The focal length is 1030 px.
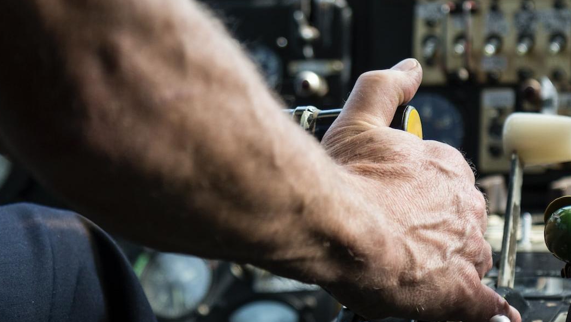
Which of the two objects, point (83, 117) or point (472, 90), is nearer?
point (83, 117)

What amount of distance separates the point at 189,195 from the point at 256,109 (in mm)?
60

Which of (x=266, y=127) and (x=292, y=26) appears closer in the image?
(x=266, y=127)

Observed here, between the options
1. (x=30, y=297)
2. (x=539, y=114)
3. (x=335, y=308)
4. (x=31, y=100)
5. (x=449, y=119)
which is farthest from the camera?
(x=449, y=119)

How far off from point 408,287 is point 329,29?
94.3 inches

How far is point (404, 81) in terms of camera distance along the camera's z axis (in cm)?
86

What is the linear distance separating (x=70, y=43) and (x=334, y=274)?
0.27 meters

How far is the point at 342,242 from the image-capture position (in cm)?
65

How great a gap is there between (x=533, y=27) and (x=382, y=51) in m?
0.43

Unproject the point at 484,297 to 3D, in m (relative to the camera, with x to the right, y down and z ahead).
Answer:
(0.16, 0.11, 0.83)

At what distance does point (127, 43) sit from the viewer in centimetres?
49

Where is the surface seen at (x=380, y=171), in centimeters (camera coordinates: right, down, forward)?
(7, 1, 78)

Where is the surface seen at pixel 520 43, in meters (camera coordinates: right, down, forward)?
(0.66, -0.33, 2.92)

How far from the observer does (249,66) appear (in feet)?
1.85

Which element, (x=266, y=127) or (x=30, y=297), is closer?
(x=266, y=127)

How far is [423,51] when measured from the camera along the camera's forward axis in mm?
2991

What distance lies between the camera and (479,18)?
9.80ft

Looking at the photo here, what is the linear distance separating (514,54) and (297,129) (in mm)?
2444

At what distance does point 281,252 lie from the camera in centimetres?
61

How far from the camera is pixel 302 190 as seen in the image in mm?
594

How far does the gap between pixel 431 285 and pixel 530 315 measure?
0.84 ft

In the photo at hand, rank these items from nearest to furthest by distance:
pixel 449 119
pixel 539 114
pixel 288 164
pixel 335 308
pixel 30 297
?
pixel 288 164 → pixel 30 297 → pixel 539 114 → pixel 335 308 → pixel 449 119

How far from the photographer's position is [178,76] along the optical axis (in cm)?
51
